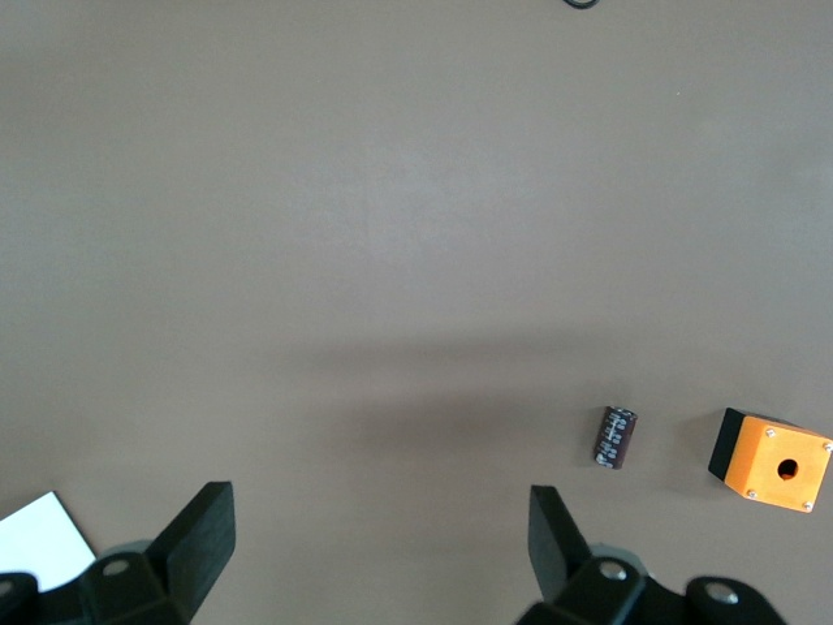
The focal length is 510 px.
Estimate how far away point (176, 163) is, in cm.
53.1
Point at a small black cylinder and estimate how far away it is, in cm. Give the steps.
Location: (616, 436)
Edge pixels: (605, 465), (622, 409)
Span in the image = √((622 − 605)² + (465 − 409)²) = 59 px
True span ≈ 6.3 cm
Depth = focal length × true span ÷ span in the image = 510 × 6.3 ÷ 59 = 54.5 cm
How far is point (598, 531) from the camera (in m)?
0.572
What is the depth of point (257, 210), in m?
0.536
